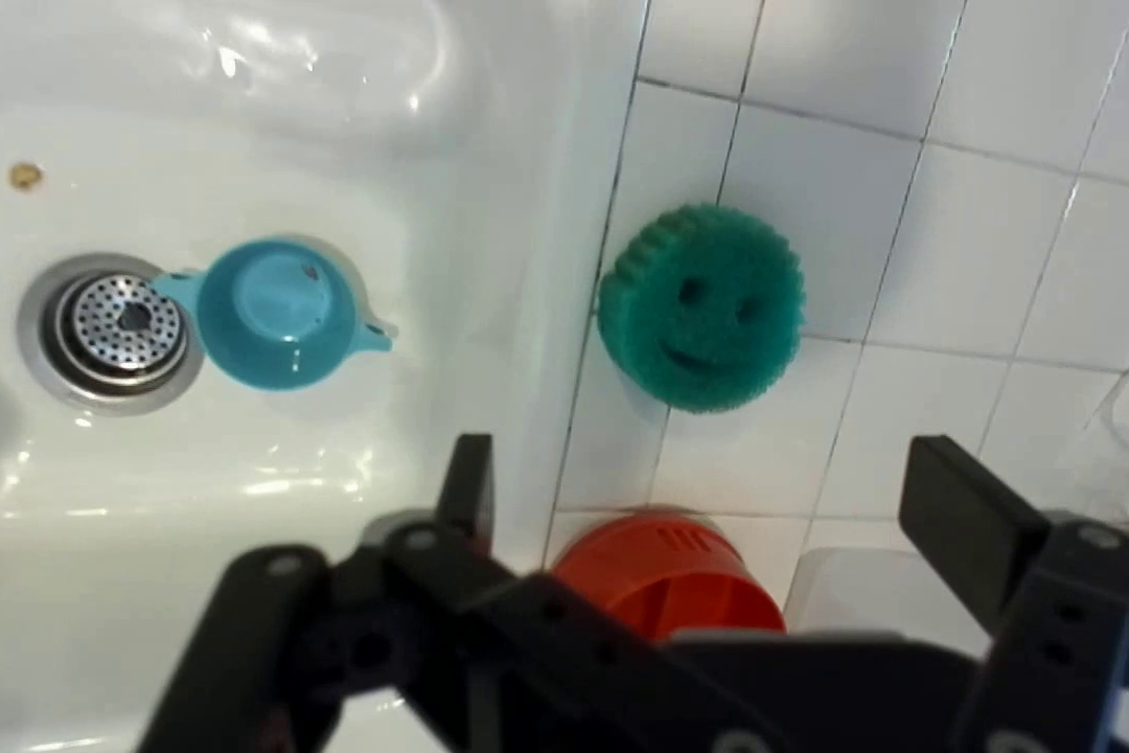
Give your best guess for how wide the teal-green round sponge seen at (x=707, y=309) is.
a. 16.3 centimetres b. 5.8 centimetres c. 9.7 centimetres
c. 9.7 centimetres
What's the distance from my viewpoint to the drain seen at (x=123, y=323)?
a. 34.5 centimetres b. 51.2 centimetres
b. 51.2 centimetres
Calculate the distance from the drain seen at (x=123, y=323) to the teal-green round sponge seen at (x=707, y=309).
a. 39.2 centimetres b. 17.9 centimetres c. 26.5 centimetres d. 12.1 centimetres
a. 39.2 centimetres
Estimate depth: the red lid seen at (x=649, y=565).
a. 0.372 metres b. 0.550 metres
a. 0.372 metres
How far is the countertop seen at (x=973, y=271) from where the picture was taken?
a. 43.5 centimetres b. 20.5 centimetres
a. 43.5 centimetres
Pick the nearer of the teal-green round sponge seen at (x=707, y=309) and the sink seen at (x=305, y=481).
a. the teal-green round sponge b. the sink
a. the teal-green round sponge
